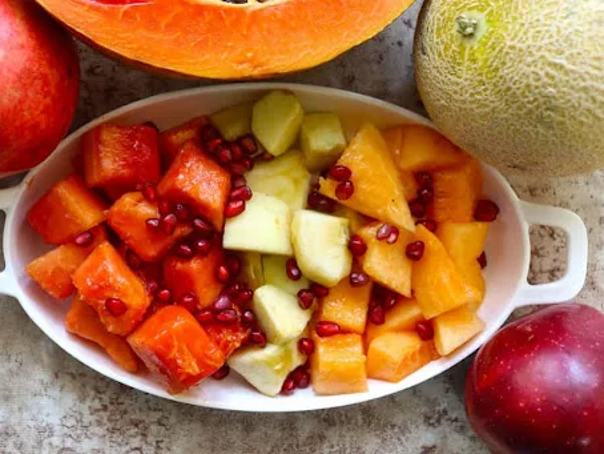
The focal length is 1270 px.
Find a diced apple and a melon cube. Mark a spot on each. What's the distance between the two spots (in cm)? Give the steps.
Diced apple: pixel (321, 246), depth ≈ 54.2 cm
Melon cube: pixel (373, 180), depth ≈ 54.1 cm
Offset across the image ≈ 3.6 cm
Depth offset = 54.2 − 54.1 = 0.1 cm
Total distance = √(offset across the image² + depth offset²) = √(3.6² + 0.1²) = 3.6 cm
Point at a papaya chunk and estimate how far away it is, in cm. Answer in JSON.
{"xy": [176, 348], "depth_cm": 53.3}
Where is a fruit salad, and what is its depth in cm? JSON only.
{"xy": [266, 246], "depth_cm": 54.2}
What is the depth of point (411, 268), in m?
0.556
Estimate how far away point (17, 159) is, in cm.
51.7
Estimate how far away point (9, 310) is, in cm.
58.0
